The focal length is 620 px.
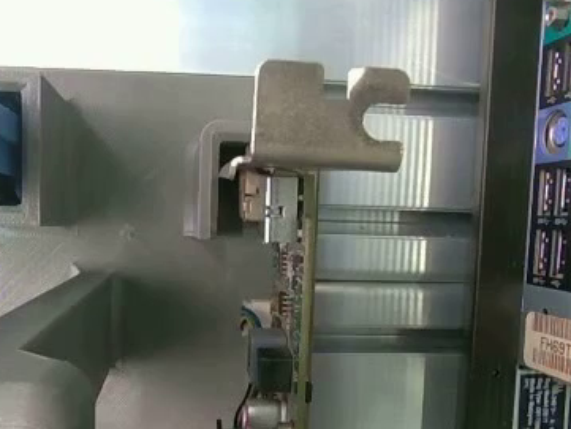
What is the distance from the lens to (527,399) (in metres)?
0.20

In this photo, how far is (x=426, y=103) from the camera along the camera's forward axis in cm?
21.4

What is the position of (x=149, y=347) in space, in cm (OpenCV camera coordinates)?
(-4.3, 4.2, 19.3)

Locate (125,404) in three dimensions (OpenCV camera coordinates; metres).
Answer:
(-0.051, 0.061, 0.192)

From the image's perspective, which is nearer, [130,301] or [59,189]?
[59,189]

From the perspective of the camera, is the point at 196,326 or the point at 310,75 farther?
the point at 196,326

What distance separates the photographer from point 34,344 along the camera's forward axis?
7.9 centimetres

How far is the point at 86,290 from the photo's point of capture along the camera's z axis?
0.472 feet

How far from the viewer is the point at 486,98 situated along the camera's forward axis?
0.20 meters

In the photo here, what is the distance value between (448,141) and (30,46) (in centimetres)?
13.7

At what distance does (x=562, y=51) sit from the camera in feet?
0.63

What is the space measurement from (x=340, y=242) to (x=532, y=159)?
0.209 ft

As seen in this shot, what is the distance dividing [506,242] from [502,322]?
25mm

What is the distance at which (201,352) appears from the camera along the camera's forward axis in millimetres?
196

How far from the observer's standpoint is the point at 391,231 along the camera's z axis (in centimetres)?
21.2

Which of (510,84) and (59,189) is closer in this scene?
(59,189)

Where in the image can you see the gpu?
[290,296]

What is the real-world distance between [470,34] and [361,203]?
6.5 cm
